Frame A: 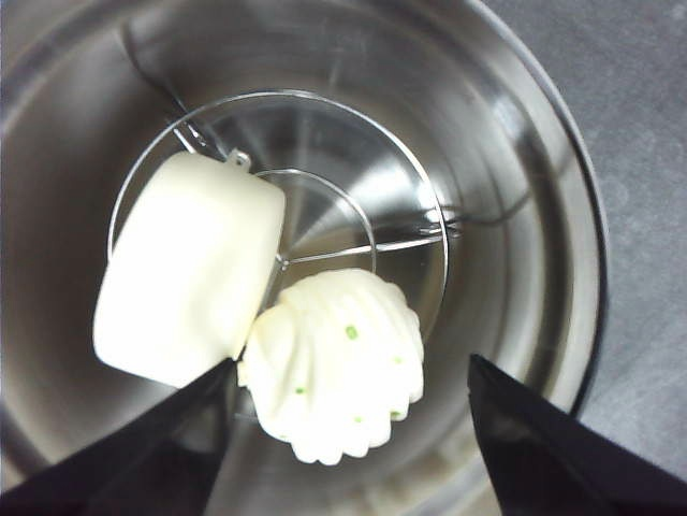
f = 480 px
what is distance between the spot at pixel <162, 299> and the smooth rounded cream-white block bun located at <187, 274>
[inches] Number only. 0.3
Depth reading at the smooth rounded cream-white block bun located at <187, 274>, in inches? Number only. 4.5
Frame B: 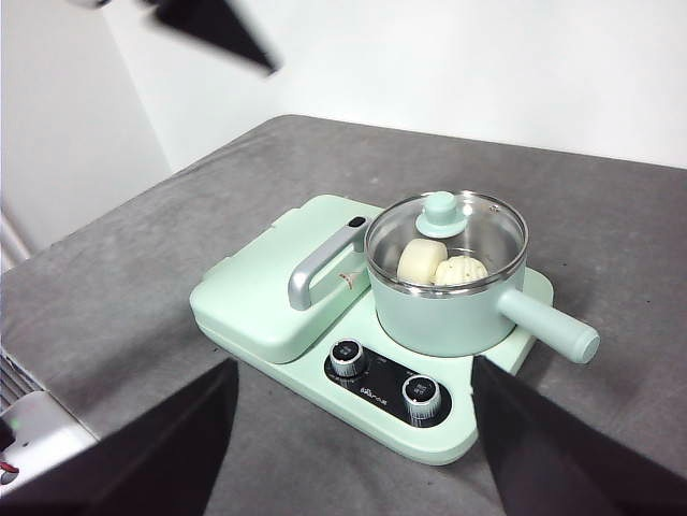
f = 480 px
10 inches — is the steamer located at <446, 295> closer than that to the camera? no
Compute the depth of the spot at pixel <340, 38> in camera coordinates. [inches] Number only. 39.6
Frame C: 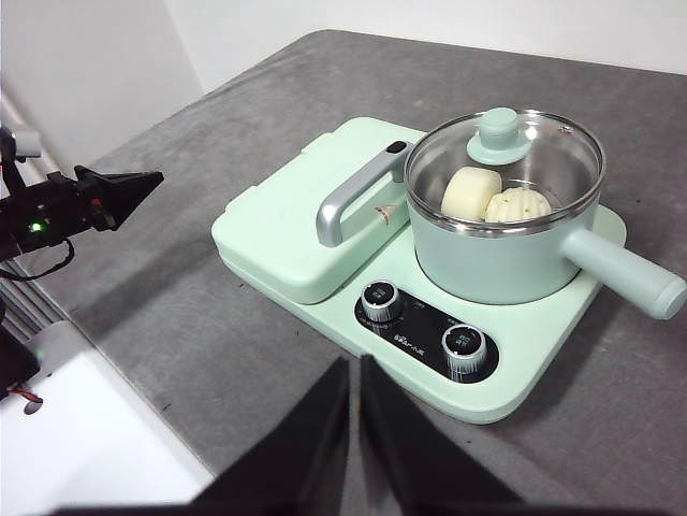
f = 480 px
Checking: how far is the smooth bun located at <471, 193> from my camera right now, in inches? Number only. 16.4
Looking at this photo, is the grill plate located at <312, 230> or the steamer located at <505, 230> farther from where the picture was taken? grill plate
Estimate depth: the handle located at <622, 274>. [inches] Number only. 13.2
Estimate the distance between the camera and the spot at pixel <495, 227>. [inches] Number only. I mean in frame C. 13.9
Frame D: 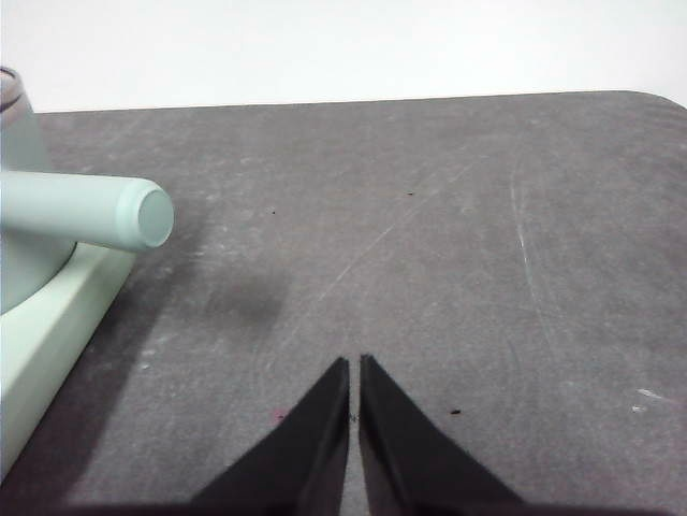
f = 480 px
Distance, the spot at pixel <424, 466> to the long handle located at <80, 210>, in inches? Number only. 7.3
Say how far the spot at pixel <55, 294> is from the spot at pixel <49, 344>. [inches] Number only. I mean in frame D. 1.2
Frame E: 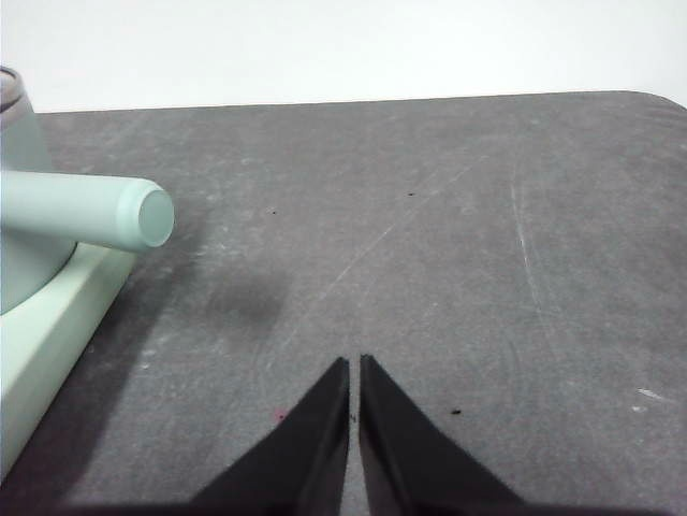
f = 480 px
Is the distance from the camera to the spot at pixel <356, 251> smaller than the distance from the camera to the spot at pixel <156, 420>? no
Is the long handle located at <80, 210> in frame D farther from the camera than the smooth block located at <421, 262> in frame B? no
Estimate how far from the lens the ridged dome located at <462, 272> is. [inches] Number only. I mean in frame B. 18.4
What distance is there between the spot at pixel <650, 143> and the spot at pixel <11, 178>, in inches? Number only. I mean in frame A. 10.5
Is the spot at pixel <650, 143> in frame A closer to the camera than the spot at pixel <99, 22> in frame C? yes
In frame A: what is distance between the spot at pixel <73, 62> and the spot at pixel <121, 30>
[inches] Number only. 0.6
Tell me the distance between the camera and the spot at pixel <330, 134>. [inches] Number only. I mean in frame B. 42.3
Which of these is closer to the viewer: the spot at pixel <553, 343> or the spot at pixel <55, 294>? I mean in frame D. spot at pixel <55, 294>
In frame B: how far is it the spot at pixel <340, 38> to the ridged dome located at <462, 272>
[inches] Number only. 28.5
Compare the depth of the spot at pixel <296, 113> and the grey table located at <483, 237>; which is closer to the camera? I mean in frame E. grey table located at <483, 237>
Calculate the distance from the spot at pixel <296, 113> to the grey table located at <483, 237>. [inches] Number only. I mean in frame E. 14.6
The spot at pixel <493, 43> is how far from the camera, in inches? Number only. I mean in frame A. 4.4
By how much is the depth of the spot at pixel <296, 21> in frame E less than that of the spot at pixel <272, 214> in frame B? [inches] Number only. 8.2
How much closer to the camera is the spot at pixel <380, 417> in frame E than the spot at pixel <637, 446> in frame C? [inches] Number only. 10.8
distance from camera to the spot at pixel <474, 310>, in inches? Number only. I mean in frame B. 17.1
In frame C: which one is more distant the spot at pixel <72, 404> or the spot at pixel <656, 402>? spot at pixel <72, 404>
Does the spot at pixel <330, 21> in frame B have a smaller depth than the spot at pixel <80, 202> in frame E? no
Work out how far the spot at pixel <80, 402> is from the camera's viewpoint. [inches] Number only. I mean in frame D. 10.3
